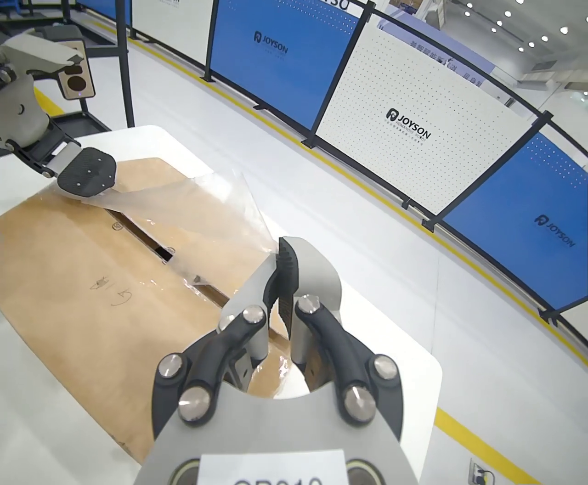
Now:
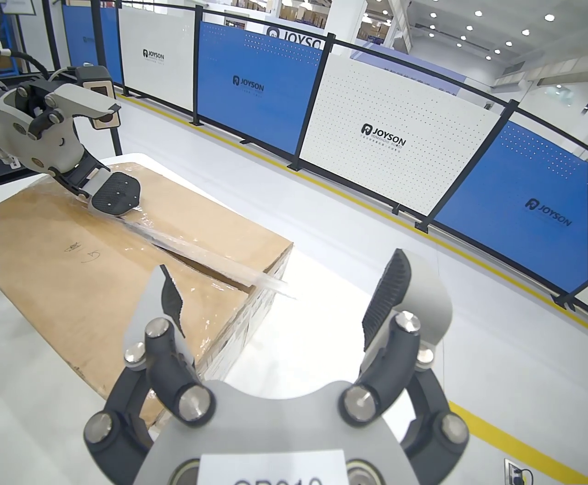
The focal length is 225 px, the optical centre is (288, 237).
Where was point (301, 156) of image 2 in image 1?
[318, 133]
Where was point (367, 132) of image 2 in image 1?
[392, 118]
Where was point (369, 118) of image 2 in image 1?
[397, 102]
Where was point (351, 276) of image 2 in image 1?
[354, 270]
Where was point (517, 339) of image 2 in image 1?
[499, 348]
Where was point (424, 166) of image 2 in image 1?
[443, 164]
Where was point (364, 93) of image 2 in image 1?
[396, 74]
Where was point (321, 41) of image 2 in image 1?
[356, 7]
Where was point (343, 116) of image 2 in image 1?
[369, 96]
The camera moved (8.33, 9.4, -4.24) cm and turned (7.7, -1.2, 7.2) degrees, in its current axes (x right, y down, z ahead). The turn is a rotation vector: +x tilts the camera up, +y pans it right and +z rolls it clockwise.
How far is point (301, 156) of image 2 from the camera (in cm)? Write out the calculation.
In image 1: (318, 133)
Lens distortion: small
Without the rotation = (318, 133) rotated by (-7.7, 1.2, -7.2) degrees = (310, 164)
Parallax in x = 310 - 301 = 9 px, too small to triangulate
Estimated depth ~ 244.1 cm
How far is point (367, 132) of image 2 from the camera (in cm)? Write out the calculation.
In image 1: (392, 118)
Lens distortion: small
Without the rotation = (392, 118) rotated by (-7.7, 1.2, -7.2) degrees = (378, 142)
Parallax in x = 378 - 367 = 11 px
Pixels from centre = 378 - 288 = 90 px
Depth = (focal length * move right - pixels from centre * move ahead) / parallax = (225 * 8.33 - 90 * (-4.24)) / 11 = (1874.25 - (-381.6)) / 11 = 2255.85 / 11 = 205.1 cm
